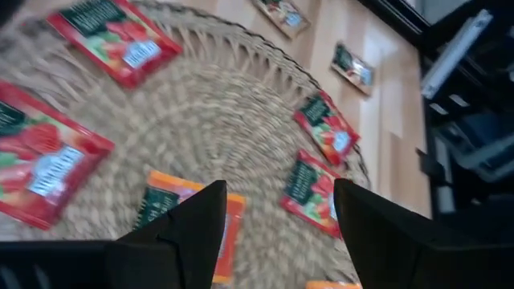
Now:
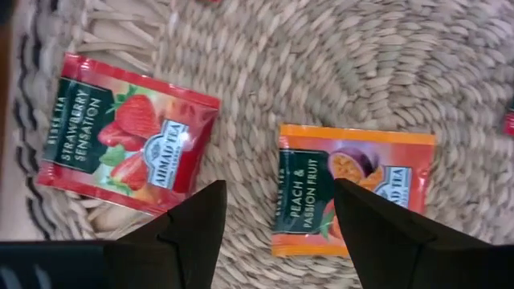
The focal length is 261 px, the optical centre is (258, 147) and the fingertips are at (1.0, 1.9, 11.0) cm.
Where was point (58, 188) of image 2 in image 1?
out of view
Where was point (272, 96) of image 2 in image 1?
[150, 154]
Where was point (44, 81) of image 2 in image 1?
out of view
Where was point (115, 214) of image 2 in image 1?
out of view
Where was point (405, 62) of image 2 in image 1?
[234, 155]
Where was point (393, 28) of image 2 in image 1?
[229, 136]
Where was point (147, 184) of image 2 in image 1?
[24, 189]
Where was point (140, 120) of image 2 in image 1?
[43, 140]
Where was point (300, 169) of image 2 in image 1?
[158, 202]
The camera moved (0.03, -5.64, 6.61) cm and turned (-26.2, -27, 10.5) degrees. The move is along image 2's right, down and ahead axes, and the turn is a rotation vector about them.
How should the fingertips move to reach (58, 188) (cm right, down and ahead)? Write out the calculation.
Match in image 1: out of view, so can't triangulate
Depth ≈ 12.9 cm
Right of the camera = (x - centre x) * depth / focal length = (58 - 258) * 12.9 / 261 = -9.9 cm
Down from the camera = (y - centre y) * depth / focal length = (188 - 147) * 12.9 / 261 = 2.0 cm
From the fingertips = (right, down, depth) - fingertips = (-9.9, 2.0, 12.9) - (1.0, 1.9, 11.0) = (-10.9, 0.1, 1.9) cm
Between the fingers? no
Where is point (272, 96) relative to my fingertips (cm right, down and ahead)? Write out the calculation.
Match in image 1: (150, 154)
Lens distortion: small
Without the rotation = (150, 154) rotated by (26.2, 27, -10.5) degrees = (268, 39)
Shift in y = 39 - 96 = -57 px
Pixels from centre = 39 - 147 = -108 px
Depth = (focal length * move down - pixels from centre * move ahead) / shift = (261 * (-5.64) - (-108) * 6.61) / (-57) = (-1472.04 - (-713.88)) / (-57) = -758.16 / (-57) = 13.3 cm
Right of the camera = (x - centre x) * depth / focal length = (272 - 258) * 13.3 / 261 = 0.7 cm
Down from the camera = (y - centre y) * depth / focal length = (96 - 147) * 13.3 / 261 = -2.6 cm
From the fingertips = (right, down, depth) - fingertips = (0.7, -2.6, 13.3) - (1.0, 1.9, 11.0) = (-0.3, -4.5, 2.3) cm
Between the fingers? no
